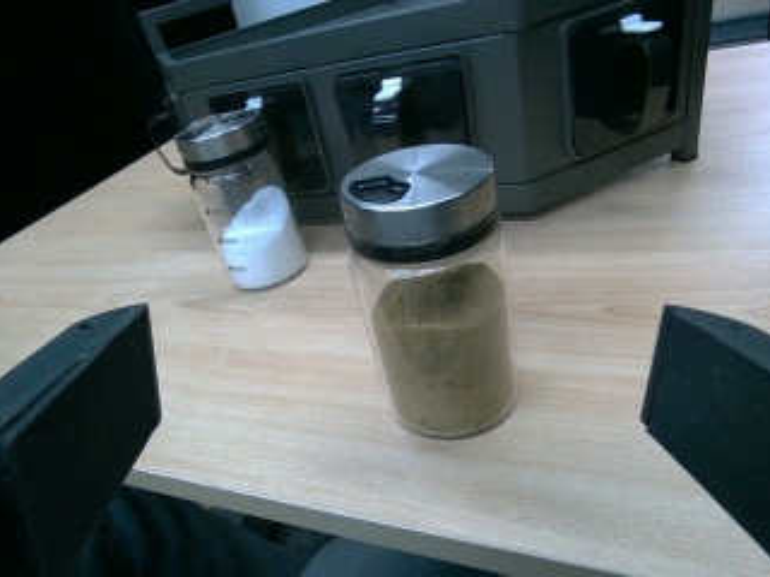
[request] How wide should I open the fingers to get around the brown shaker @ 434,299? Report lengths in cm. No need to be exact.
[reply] 7 cm.
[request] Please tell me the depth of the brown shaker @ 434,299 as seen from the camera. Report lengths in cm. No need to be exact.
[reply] 22 cm.
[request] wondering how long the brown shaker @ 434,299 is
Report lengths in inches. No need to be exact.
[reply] 6 in.
